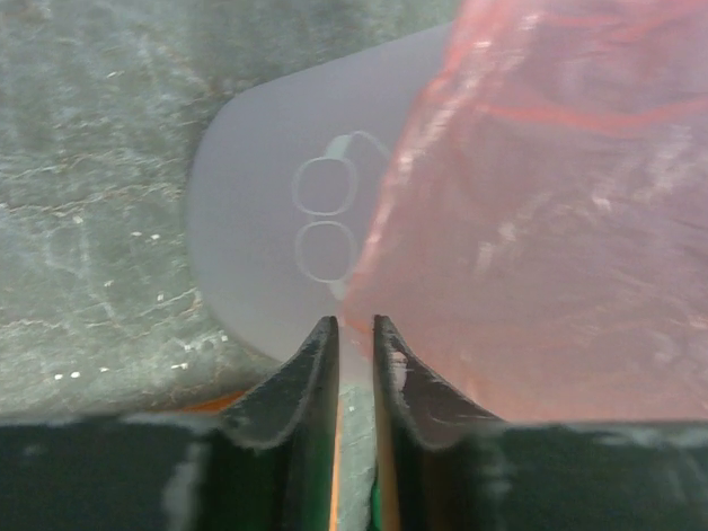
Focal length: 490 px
(1) What's the 3D distance pixel (552, 159) to pixel (683, 204) in centimeters? Reply in plain English.
Solution: Going straight from pixel (552, 159) to pixel (683, 204) covers 3.3 centimetres.
(2) Distance, pixel (14, 112) to pixel (465, 289) in centimeters? Reply in plain English.
Solution: The distance from pixel (14, 112) to pixel (465, 289) is 19.6 centimetres.
(3) Checking: how far is pixel (552, 159) from my camera right now in centimeters? Reply in plain English.
Solution: From where the picture was taken, pixel (552, 159) is about 13.1 centimetres away.
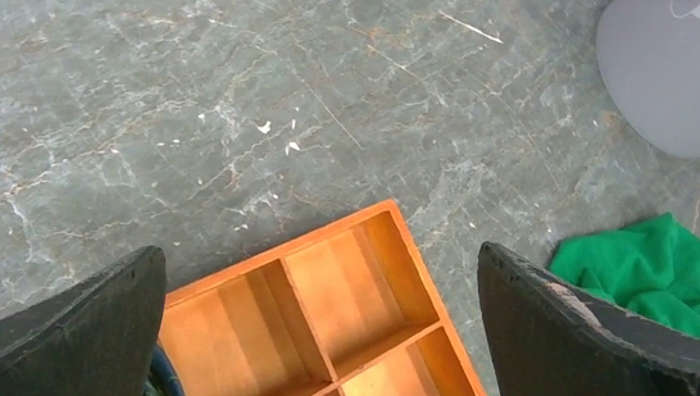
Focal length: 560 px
(4) What's the 3D distance pixel (609, 314) to pixel (201, 304) in centimeters? Reply in plain English.
Solution: Going straight from pixel (609, 314) to pixel (201, 304) covers 29.1 centimetres.
(5) Distance, pixel (442, 176) to pixel (513, 338) in centimeters? Reply in plain English.
Solution: The distance from pixel (442, 176) to pixel (513, 338) is 33.8 centimetres.
(6) Checking: how far is pixel (513, 338) from my camera right now in centimeters? Reply in plain English.
Solution: From where the picture was taken, pixel (513, 338) is about 12.2 centimetres away.
